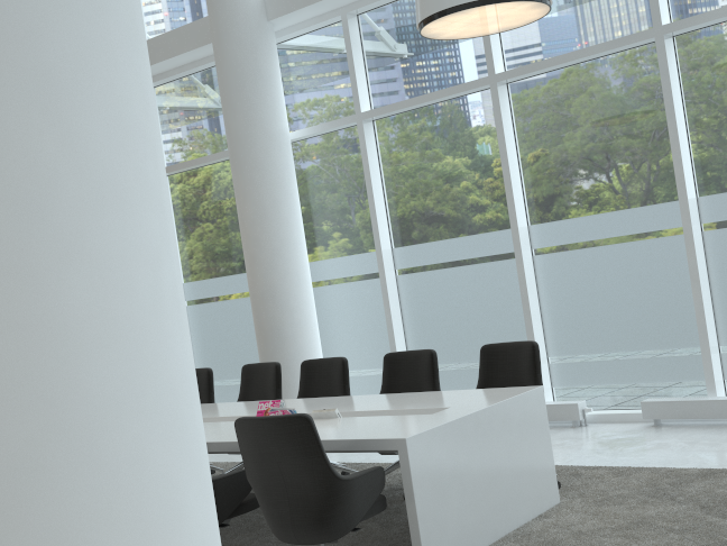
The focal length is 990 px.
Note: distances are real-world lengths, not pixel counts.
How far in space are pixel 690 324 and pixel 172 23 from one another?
6.98 meters

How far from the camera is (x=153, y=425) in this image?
1.85 metres

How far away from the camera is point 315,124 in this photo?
10.7 meters

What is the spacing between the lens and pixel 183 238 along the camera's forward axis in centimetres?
1201

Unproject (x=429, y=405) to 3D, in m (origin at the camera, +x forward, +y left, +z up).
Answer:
(6.02, -0.40, -0.80)

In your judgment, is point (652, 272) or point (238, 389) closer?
point (652, 272)

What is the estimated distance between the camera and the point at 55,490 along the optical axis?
173cm

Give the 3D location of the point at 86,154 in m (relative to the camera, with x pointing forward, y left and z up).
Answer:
(1.81, 0.51, 0.22)

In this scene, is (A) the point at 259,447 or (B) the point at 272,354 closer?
(A) the point at 259,447

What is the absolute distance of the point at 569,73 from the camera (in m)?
8.78

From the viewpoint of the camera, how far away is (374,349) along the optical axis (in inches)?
411

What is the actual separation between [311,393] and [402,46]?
3869 millimetres

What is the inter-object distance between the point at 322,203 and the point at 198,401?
28.6ft

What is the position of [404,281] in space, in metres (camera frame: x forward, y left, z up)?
(10.12, -0.41, -0.09)

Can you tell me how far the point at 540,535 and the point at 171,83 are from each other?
8099 millimetres

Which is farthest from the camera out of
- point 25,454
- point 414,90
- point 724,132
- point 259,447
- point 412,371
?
point 414,90

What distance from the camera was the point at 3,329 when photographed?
1.71 m

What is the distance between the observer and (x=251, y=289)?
1019 cm

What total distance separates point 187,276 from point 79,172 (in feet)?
34.0

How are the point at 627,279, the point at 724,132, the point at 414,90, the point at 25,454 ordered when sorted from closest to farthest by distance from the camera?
1. the point at 25,454
2. the point at 724,132
3. the point at 627,279
4. the point at 414,90

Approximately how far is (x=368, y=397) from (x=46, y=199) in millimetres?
5214

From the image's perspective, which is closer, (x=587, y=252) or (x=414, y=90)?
(x=587, y=252)

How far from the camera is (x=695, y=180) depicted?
816 cm
